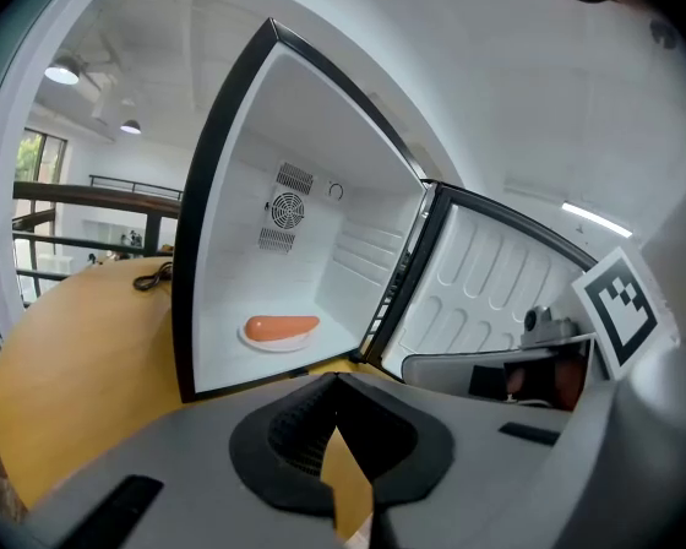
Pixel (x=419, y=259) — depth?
38 centimeters
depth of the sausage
35 centimeters
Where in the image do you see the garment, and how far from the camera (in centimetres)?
Not found
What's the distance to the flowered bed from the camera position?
Can't see any flowered bed
